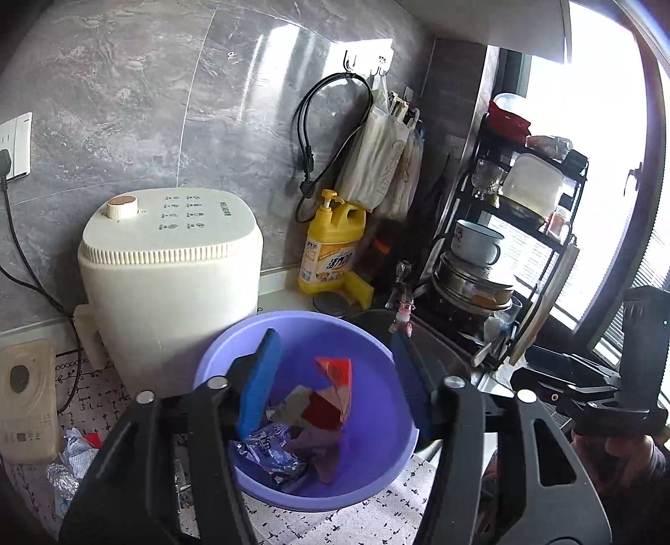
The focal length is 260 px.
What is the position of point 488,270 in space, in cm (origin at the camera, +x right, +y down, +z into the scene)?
(38.2, 0.3, 55.9)

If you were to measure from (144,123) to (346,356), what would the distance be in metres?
0.414

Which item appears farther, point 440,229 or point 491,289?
point 440,229

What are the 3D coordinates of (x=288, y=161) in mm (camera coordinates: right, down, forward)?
(-88, -206, 459)

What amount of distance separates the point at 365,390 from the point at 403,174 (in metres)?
0.499

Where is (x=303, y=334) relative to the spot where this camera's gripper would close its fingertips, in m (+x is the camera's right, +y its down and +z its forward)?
(-0.033, 0.037, 0.145)

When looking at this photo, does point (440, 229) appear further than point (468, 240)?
Yes

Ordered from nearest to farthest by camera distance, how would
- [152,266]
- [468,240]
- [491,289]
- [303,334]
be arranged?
[152,266], [303,334], [491,289], [468,240]

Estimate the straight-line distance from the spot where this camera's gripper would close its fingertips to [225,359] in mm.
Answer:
134

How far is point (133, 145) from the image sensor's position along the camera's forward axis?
0.251 metres

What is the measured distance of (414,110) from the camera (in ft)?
1.762

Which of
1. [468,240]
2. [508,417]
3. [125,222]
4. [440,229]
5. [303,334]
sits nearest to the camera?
[508,417]

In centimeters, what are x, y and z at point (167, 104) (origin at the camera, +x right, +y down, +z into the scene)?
(-23.9, -23.6, 25.4)

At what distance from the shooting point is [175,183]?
1.090 ft

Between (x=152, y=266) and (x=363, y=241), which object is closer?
(x=152, y=266)

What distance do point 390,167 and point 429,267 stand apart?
297 mm

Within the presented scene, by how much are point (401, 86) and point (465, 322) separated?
62.4cm

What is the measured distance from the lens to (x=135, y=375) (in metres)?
0.198

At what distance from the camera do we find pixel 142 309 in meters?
0.169

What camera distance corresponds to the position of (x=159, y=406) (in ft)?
0.204

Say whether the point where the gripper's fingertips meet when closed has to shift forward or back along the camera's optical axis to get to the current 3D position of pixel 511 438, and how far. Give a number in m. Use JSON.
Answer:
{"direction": "back", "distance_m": 0.077}

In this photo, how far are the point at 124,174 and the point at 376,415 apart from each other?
456 mm

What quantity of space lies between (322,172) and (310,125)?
0.357 feet

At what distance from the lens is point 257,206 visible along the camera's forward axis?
46.6 cm

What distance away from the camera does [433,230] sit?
0.648 meters

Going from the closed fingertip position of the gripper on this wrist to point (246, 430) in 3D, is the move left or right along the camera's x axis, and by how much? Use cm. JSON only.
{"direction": "left", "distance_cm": 2.8}

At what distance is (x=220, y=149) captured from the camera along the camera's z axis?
357mm
